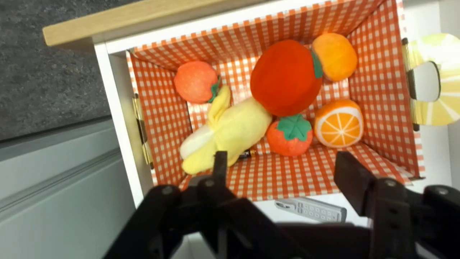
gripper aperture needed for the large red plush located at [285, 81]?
about 74 millimetres
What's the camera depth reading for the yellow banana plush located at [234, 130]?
about 307 millimetres
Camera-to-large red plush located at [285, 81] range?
about 270 millimetres
